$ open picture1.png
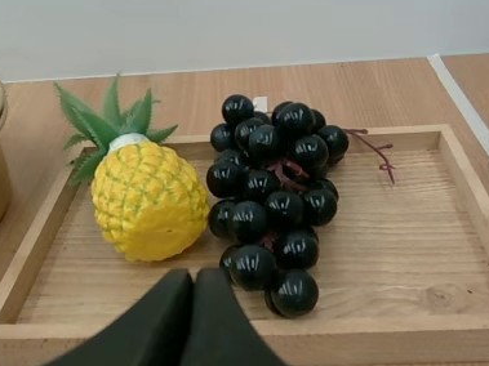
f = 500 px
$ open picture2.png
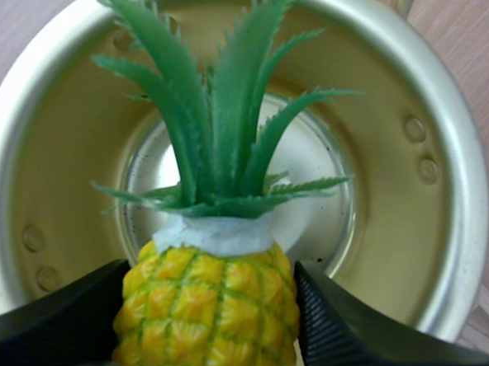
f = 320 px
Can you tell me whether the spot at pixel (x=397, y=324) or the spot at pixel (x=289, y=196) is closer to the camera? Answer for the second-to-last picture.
The spot at pixel (x=397, y=324).
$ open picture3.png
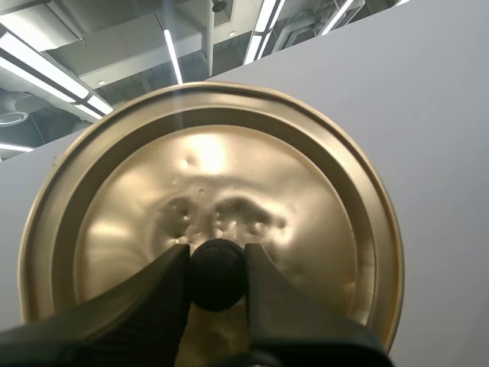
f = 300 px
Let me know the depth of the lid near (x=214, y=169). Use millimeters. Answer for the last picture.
About 144 mm.
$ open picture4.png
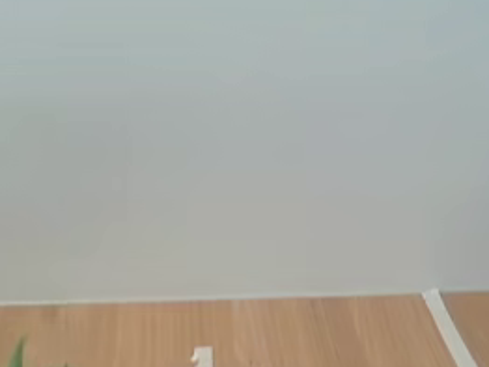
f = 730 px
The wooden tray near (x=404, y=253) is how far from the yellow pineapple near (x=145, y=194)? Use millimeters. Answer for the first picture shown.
About 140 mm.
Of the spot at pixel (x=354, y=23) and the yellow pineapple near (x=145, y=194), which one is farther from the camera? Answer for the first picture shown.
The spot at pixel (x=354, y=23).
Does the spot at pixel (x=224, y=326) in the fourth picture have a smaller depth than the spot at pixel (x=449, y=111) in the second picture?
No.
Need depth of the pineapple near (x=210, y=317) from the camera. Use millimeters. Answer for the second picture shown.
About 78 mm.
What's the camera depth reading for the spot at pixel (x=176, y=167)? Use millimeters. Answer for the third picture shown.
About 143 mm.
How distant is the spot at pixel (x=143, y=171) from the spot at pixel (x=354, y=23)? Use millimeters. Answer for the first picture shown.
About 279 mm.
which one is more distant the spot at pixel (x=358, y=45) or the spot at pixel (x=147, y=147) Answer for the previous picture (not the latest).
The spot at pixel (x=358, y=45).
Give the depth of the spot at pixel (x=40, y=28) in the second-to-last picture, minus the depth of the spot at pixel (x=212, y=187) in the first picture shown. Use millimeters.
185 mm.
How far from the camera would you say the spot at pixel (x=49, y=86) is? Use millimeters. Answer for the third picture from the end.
About 107 mm.
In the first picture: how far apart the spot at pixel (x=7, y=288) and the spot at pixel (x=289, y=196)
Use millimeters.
About 150 mm.
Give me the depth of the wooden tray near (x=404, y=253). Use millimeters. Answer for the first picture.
About 270 mm.
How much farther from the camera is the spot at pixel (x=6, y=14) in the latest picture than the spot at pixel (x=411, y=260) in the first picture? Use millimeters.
170 mm.
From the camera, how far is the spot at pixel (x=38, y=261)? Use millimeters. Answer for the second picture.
About 114 mm.
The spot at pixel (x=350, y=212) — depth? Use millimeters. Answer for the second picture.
About 162 mm.
